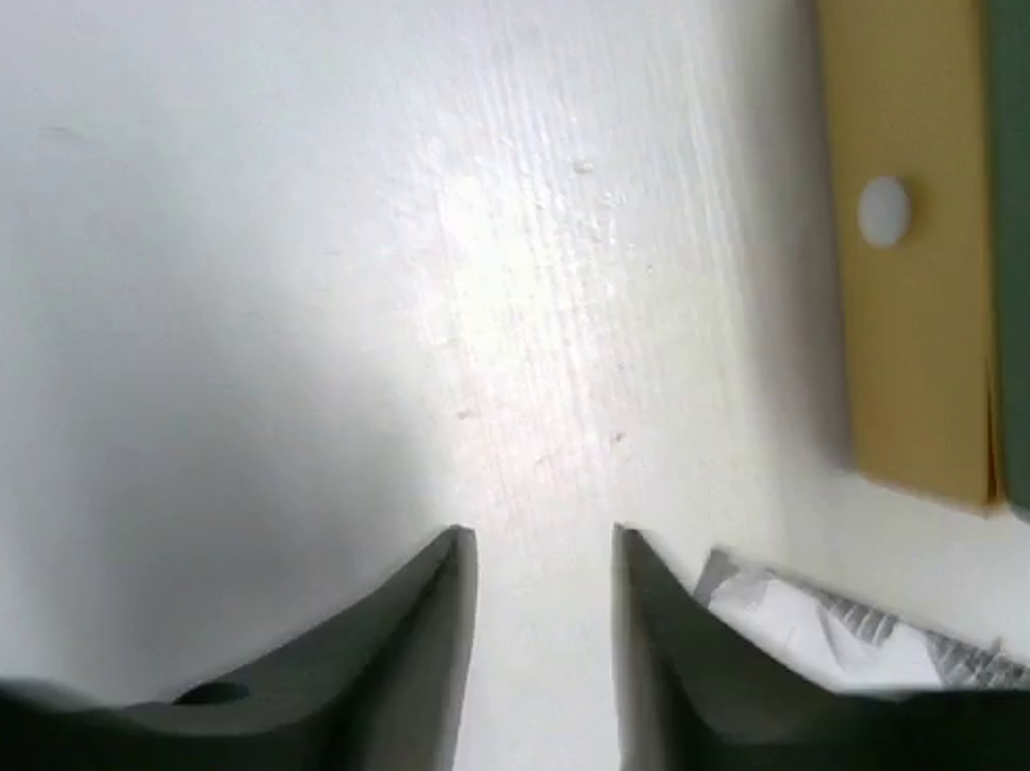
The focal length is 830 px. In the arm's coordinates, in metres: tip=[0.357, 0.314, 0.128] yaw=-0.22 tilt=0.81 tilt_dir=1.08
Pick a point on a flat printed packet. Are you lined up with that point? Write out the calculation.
Flat printed packet: at (848, 624)
Spot straight below the gripper: (455, 469)
Error right in the picture ≈ 0.145 m
Error up in the picture ≈ -0.062 m
Picture right, in the arm's axes = (cos(yaw), sin(yaw)) = (cos(-0.22), sin(-0.22)) = (0.976, -0.218)
Picture up, in the arm's axes = (-sin(yaw), cos(yaw)) = (0.218, 0.976)
Move = error right × picture right + error up × picture up = 0.145 × (0.976, -0.218) + (-0.062) × (0.218, 0.976) = (0.128, -0.092) m
Target = tip + move = (0.357, 0.314) + (0.128, -0.092) = (0.485, 0.222) m
Distance to move = √(0.128² + (-0.092)²) = 0.158 m
Lined up (within 0.02 m)? 0.158 ≥ 0.02, so no
